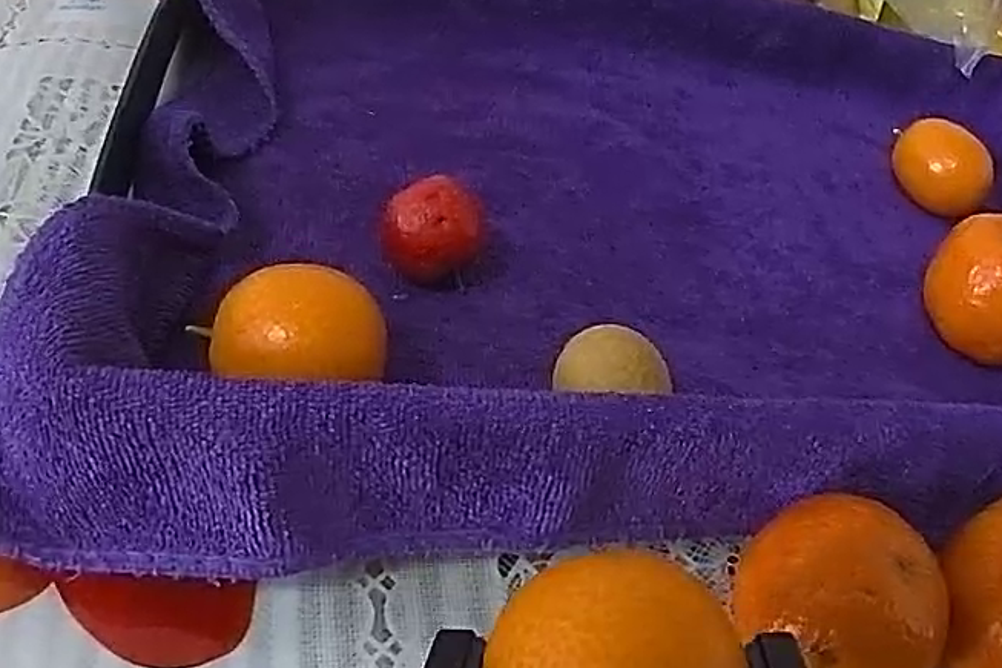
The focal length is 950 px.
Q: To guide a person at the camera from the small red fruit at pixel column 428, row 221 to the pale yellow fruit at pixel column 599, row 360, do I say go right or left?
A: right
Q: In pixel coordinates with the origin at the top-left and y increasing downward, which has the larger y value: the small red fruit at pixel column 428, row 221 or the pale yellow fruit at pixel column 599, row 360?
A: the pale yellow fruit
